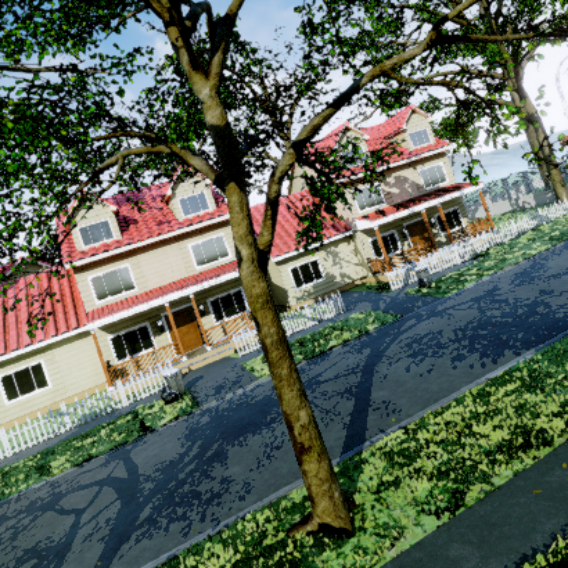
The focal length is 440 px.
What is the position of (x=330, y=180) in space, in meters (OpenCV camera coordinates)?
(0.90, -2.06, 8.52)

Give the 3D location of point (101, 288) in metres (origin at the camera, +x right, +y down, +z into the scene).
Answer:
(-8.78, 0.12, 21.15)

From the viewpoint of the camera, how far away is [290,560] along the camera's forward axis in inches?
276

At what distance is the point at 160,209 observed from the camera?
76.6 feet

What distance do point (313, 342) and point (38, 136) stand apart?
13610 mm

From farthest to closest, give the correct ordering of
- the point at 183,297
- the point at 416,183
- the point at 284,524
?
the point at 416,183
the point at 183,297
the point at 284,524

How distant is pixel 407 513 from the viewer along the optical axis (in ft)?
23.5

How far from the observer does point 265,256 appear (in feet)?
22.3

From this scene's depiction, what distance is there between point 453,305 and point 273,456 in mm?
9932

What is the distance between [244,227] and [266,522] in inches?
201

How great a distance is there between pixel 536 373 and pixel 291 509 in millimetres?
5864

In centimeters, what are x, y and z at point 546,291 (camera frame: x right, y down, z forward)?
(865, 14, 1516)

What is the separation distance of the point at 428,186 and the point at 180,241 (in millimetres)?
15885

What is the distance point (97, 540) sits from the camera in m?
9.49

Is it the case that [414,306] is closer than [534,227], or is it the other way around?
[414,306]

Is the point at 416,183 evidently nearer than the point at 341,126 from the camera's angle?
No

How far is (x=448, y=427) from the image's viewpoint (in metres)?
9.06

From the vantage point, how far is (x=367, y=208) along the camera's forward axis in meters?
26.2

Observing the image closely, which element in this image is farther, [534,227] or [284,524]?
[534,227]

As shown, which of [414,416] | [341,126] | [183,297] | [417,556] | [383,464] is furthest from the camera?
[341,126]

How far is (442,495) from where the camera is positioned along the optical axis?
7.28 m

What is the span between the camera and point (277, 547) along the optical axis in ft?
24.0

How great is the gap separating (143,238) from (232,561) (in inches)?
649
